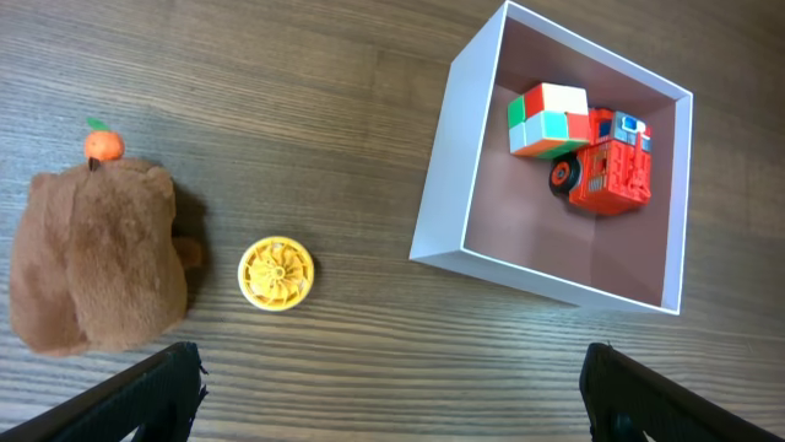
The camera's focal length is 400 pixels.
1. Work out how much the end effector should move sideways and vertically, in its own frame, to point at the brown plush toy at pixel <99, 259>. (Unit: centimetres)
Left by 14.4 centimetres, then down by 3.0 centimetres.
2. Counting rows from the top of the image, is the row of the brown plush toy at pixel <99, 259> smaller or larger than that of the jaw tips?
Smaller.
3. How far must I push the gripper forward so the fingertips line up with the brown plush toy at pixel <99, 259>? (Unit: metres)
~0.094 metres.
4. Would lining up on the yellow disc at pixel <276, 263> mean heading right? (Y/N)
N.
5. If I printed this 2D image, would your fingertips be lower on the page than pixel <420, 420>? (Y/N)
N.
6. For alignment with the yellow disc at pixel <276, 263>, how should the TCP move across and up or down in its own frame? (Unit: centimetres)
Left by 8.0 centimetres, then down by 7.3 centimetres.
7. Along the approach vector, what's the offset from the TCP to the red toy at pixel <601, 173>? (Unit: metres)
~0.245 metres.
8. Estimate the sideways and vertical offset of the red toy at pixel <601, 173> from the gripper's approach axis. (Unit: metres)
Right by 0.174 metres, then down by 0.037 metres.
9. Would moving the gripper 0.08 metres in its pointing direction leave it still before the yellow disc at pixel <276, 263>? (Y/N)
Y.
